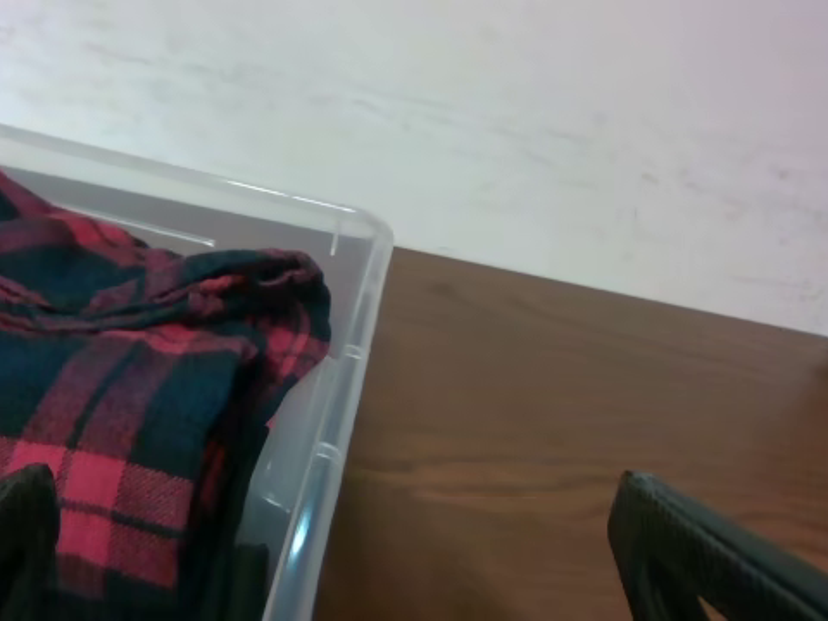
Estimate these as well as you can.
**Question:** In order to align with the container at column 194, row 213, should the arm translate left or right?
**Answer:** left

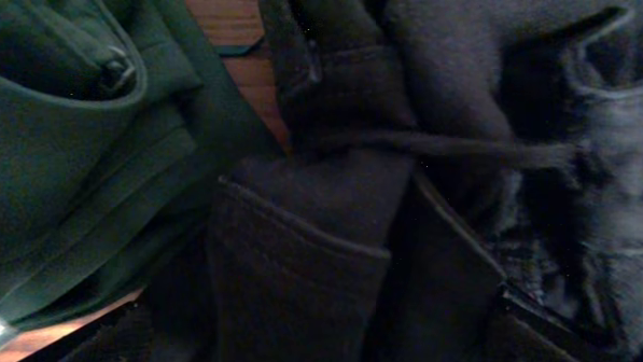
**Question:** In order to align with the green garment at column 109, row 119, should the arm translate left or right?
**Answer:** left

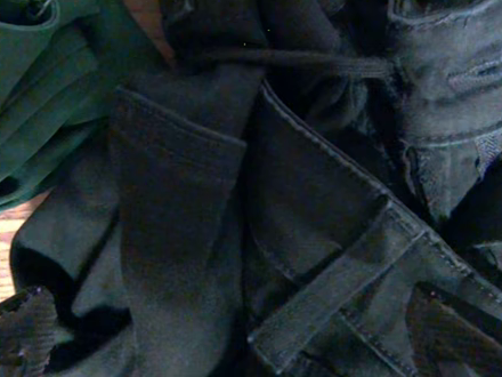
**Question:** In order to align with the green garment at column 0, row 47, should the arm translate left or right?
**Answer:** left

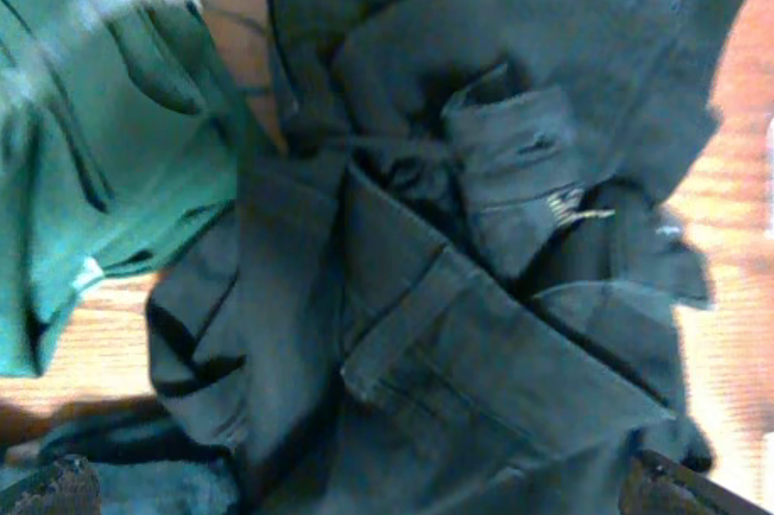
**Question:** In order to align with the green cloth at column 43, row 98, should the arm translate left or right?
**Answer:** left

